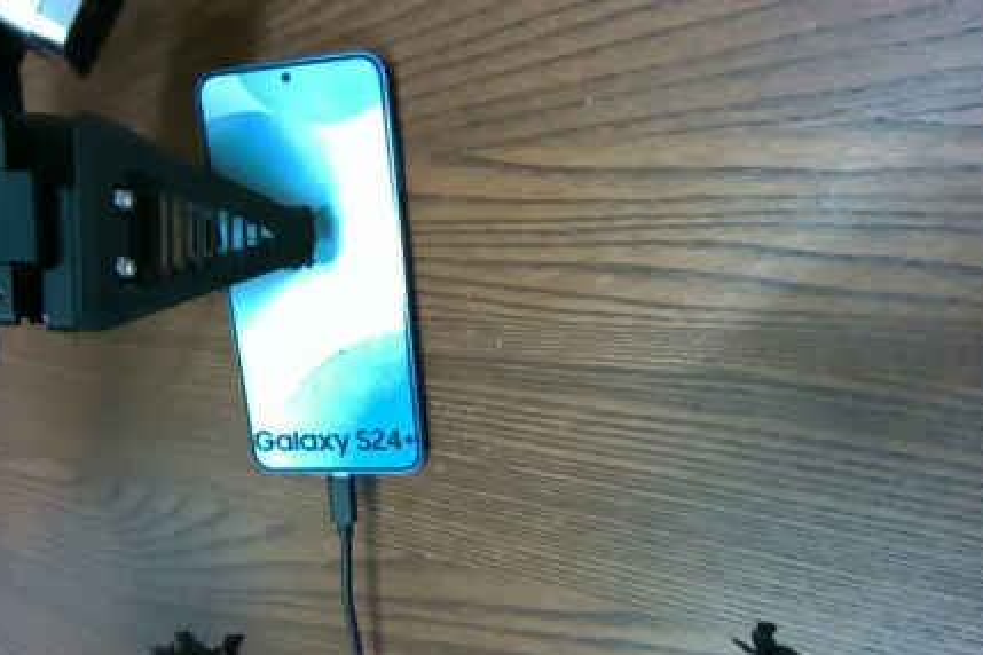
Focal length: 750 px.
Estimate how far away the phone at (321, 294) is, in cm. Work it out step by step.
Physical size ≈ 16.1 cm
Edges: (288, 60), (347, 473)
Size in pixels = √((347 − 288)² + (473 − 60)²) = 417 px
Distance from the camera = focal length × physical size ÷ size in pixels = 750 × 16.1 ÷ 417 = 29.0 cm
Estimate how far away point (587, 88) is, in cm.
23.4
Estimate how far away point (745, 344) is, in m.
0.228
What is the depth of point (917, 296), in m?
0.201
